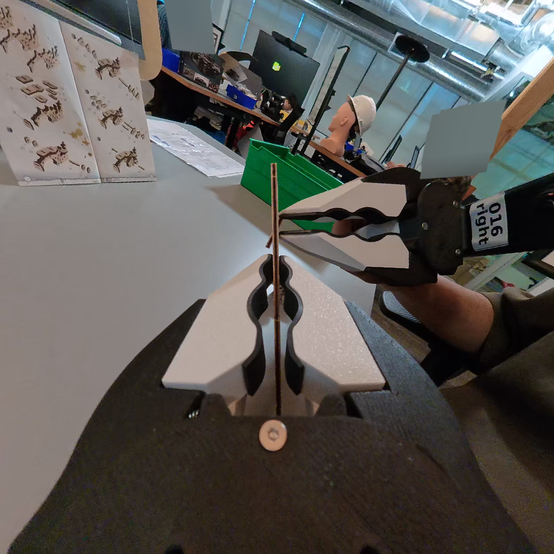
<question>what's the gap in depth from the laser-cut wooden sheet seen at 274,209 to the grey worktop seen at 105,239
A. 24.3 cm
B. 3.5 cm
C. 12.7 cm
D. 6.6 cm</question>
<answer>C</answer>
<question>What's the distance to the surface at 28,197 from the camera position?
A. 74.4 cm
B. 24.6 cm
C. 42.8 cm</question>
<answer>B</answer>
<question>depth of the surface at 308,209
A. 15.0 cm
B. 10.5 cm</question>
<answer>A</answer>
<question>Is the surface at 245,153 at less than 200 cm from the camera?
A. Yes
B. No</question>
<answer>B</answer>
